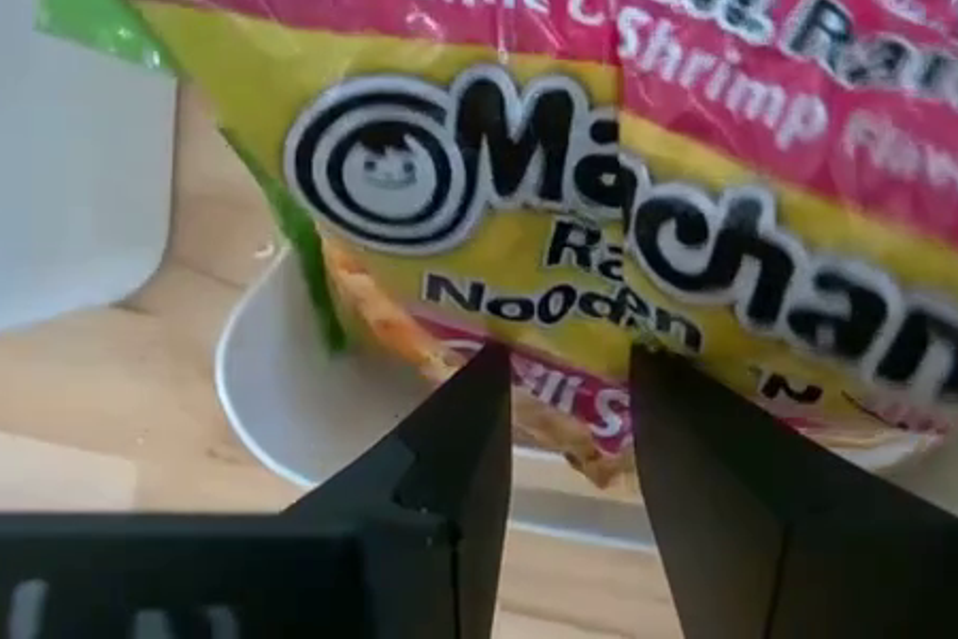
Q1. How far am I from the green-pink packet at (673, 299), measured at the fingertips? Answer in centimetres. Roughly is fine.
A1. 3 centimetres.

